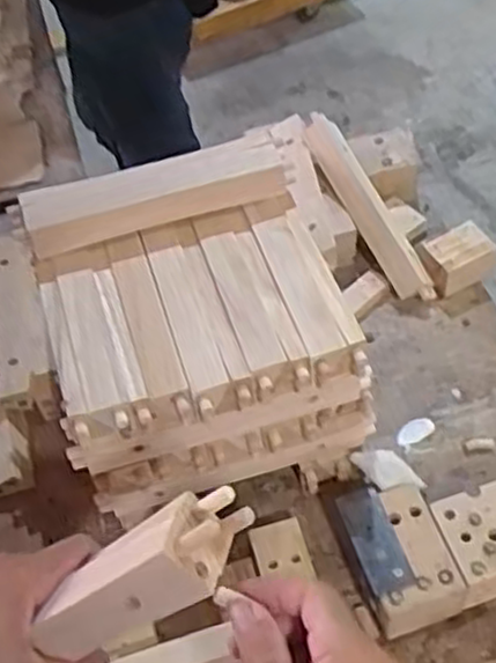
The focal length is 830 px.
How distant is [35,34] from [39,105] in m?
0.149

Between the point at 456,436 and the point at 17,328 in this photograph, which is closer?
the point at 456,436

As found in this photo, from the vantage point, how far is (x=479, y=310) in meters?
0.942

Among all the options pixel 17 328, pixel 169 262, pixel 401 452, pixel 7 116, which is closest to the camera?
pixel 169 262

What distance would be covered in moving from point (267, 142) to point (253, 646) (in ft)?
1.638

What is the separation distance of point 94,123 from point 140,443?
114.6 cm

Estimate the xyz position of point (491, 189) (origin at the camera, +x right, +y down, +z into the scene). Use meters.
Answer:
(0.663, -0.386, 2.225)

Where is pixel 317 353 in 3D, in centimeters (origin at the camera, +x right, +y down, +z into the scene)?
(5.8, 1.8, 68.6)

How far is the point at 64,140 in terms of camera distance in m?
1.198

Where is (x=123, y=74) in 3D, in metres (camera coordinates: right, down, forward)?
(-0.221, -0.456, 1.473)

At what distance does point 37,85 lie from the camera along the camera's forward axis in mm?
1243

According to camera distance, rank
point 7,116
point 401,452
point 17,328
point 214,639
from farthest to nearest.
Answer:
point 7,116, point 17,328, point 401,452, point 214,639

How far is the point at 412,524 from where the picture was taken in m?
0.739

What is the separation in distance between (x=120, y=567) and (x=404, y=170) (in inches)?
28.43

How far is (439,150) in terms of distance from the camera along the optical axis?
229.1cm

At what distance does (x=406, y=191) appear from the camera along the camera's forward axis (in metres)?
1.052

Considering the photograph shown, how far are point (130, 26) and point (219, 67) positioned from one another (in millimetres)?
1487

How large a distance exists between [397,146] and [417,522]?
532mm

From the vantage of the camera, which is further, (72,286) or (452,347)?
(452,347)

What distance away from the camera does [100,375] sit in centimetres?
70.6

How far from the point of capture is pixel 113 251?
0.783 m

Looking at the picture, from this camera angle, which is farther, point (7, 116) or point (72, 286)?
point (7, 116)

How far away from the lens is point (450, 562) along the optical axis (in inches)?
27.94
